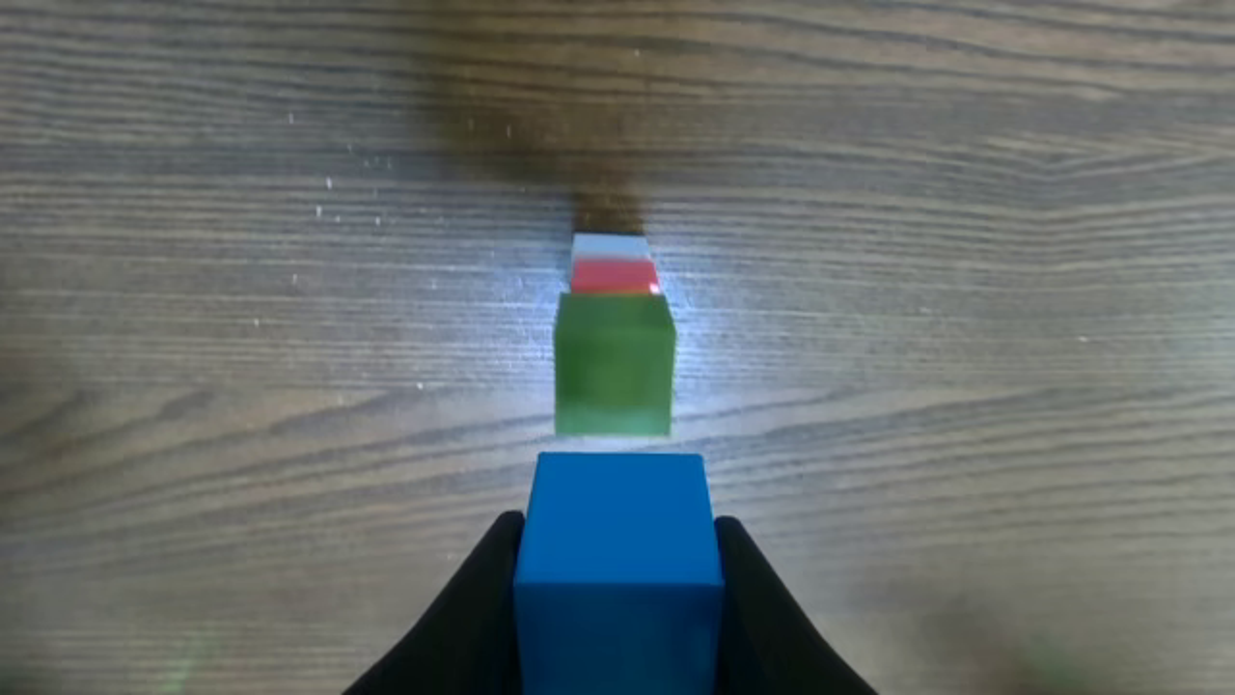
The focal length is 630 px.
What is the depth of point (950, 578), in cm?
29.2
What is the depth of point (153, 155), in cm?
21.3
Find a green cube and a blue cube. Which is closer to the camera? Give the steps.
Green cube: pixel (614, 336), depth: about 13.7 cm
Blue cube: pixel (620, 585), depth: about 7.7 cm
Depths: 7.7 < 13.7
Answer: blue cube
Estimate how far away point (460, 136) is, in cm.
21.3
